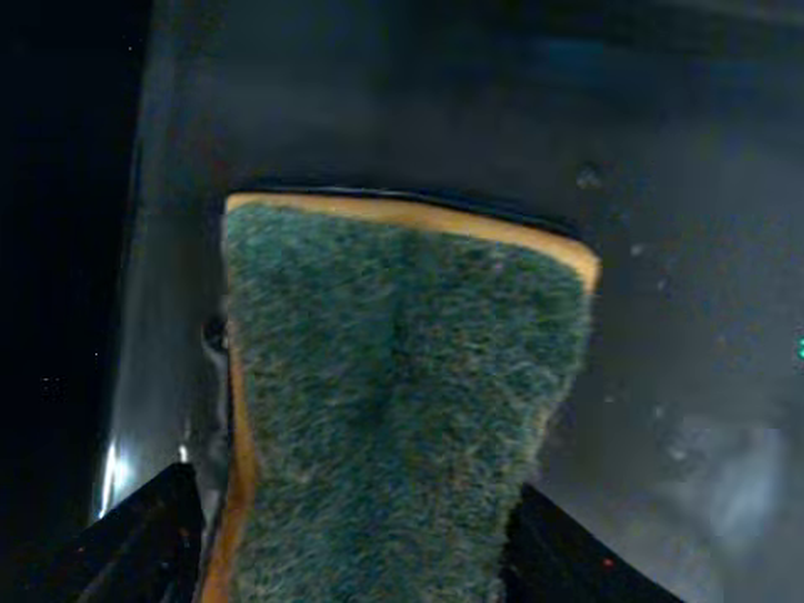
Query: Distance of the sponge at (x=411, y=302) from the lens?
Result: Approx. 7.8 centimeters.
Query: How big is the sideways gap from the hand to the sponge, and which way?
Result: 1.2 centimeters right.
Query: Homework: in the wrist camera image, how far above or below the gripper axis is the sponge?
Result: 3.8 centimeters up.
